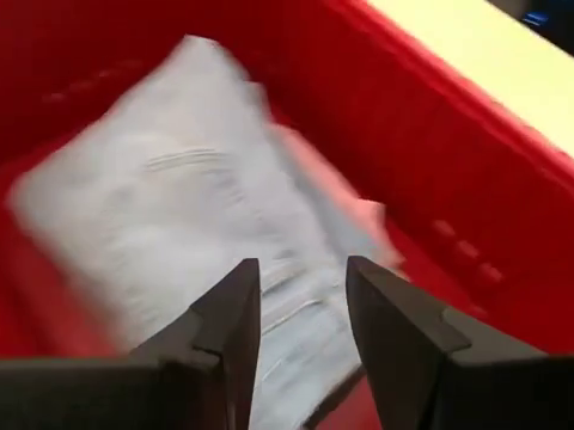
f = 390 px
- foreground pick, the spot at (199, 338) vs the spot at (101, 374): The spot at (101, 374).
- camera range to the spot at (532, 380): 4.4cm.
- farther from lens, the spot at (432, 382) or the spot at (248, 288): The spot at (248, 288).
